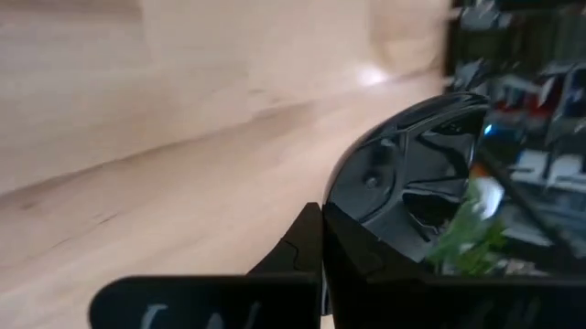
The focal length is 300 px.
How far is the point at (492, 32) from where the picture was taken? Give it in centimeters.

46.6 centimeters from the camera.

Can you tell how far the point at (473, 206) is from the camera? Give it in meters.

Close to 0.492 meters.

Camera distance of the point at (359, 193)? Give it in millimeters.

The camera is 111 millimeters from the point at (359, 193).

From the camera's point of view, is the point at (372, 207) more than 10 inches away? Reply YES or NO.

NO.

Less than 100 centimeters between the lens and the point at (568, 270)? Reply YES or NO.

YES.

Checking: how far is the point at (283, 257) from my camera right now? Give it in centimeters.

Maybe 6.6 centimeters.

